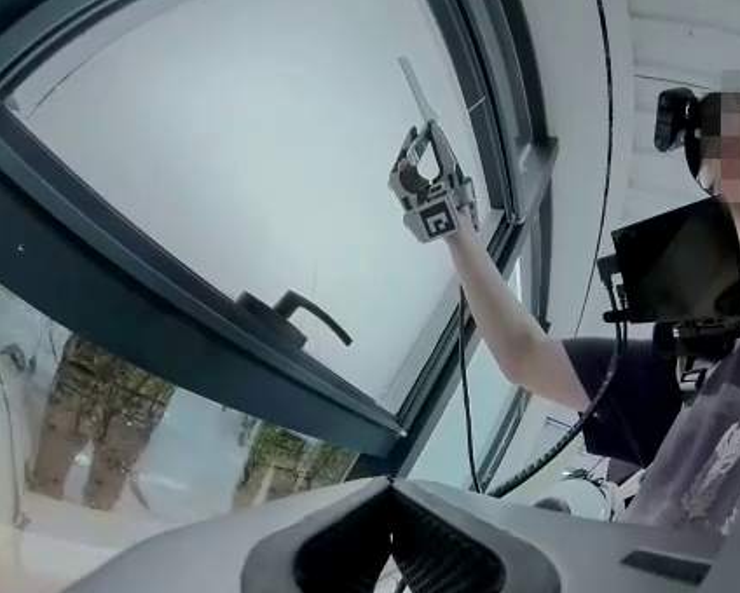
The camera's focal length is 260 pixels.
What distance is the point at (199, 177) from the camera at? In cm, please.
=> 27.2
What's the distance to the point at (267, 142) from the camera position? In cm, please.
=> 32.2
Tell me the distance from the viewpoint to the point at (267, 391). In cm, please.
=> 30.9
Compute the depth of the point at (452, 180) in camera coordinates. In cm, please.
=> 40.7
